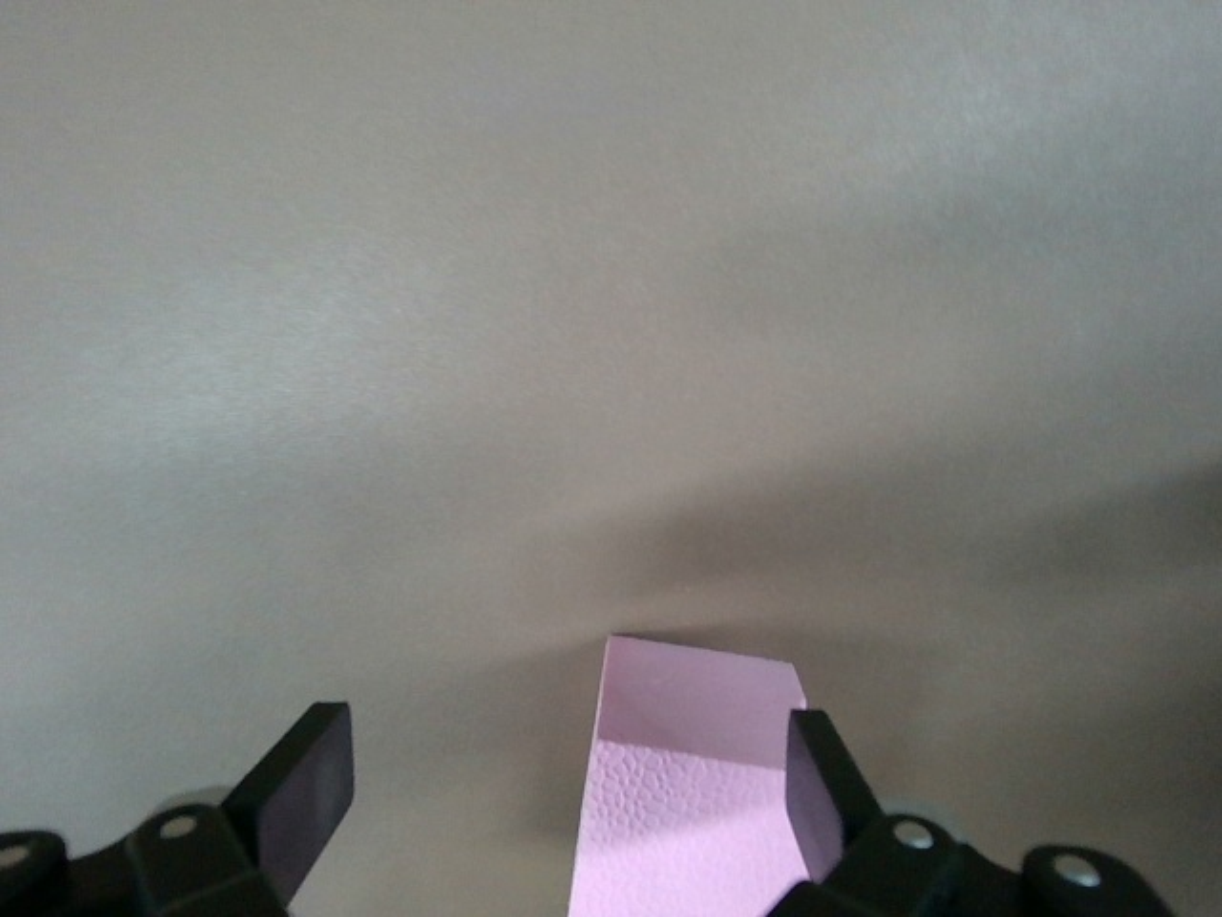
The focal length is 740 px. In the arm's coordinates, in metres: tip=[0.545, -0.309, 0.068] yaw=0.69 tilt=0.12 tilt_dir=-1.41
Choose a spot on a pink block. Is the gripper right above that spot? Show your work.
Pink block: at (684, 831)
Where the gripper would land: (599, 616)
Error right in the image: about 0.026 m
Error up in the image: about -0.032 m
Image right, in the arm's axes = (cos(yaw), sin(yaw)) = (cos(0.69), sin(0.69)) = (0.771, 0.637)
Image up, in the arm's axes = (-sin(yaw), cos(yaw)) = (-0.637, 0.771)
Move = error right * image right + error up * image up = 0.026 * (0.771, 0.637) + (-0.032) * (-0.637, 0.771) = (0.040, -0.008) m
New position = tip + move = (0.545, -0.309) + (0.040, -0.008) = (0.585, -0.317) m
Distance to move = sqrt(0.040^2 + (-0.008)^2) = 0.041 m
Lined up (within 0.02 m)? 0.041 >= 0.02, so no
